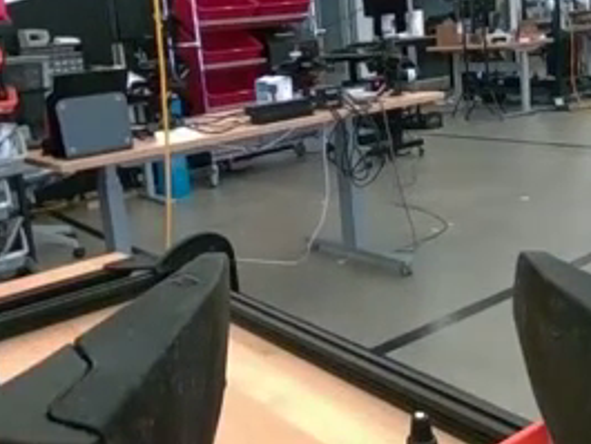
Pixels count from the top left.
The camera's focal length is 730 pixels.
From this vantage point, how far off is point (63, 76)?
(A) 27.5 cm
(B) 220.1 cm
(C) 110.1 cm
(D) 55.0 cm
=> B
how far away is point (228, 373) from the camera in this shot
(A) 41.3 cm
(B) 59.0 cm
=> B
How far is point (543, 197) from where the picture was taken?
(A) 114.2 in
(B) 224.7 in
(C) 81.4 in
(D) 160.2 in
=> D
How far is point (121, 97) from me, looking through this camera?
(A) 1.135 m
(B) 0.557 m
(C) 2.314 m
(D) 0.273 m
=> C
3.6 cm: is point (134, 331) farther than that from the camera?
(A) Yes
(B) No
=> A
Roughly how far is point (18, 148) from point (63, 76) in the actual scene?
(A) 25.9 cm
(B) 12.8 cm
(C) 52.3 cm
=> A
